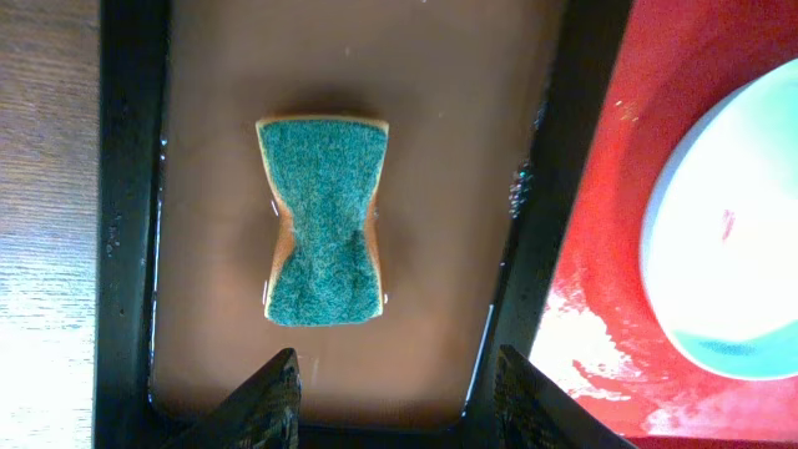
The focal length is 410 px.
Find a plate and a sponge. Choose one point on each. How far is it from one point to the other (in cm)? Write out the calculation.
Plate: pixel (736, 251), depth ≈ 23.8 cm
Sponge: pixel (322, 221), depth ≈ 16.9 cm
Offset across the image ≈ 23.2 cm
Depth offset = 23.8 - 16.9 = 6.9 cm
Straight-line distance = √(offset across the image² + depth offset²) = √(23.2² + 6.9²) = 24.2 cm
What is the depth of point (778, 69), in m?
0.203
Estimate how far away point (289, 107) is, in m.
0.181
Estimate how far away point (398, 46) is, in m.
0.181
